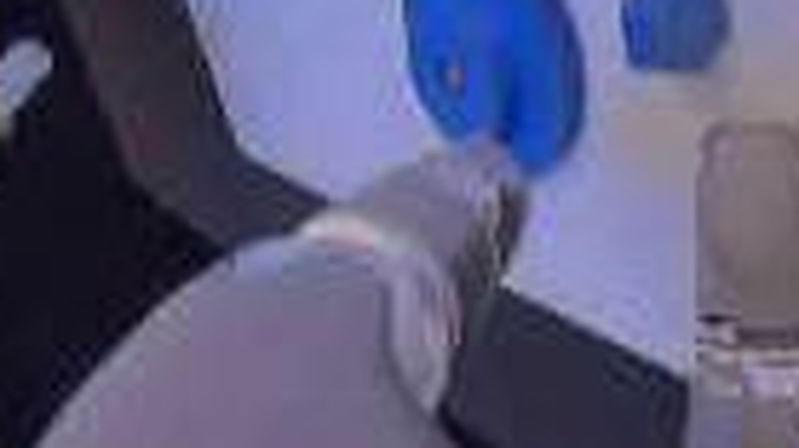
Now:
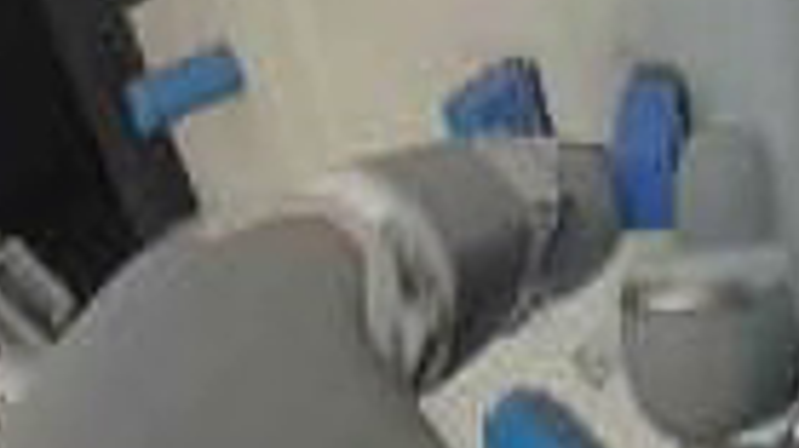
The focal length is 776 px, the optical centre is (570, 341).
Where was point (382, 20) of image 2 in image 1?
out of view
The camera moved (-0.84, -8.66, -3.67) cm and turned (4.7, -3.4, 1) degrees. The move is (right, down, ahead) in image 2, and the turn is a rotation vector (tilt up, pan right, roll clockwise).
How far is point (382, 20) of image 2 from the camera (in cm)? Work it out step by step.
Same point in image 1: out of view, so can't triangulate
Depth by eye ≈ 19.3 cm
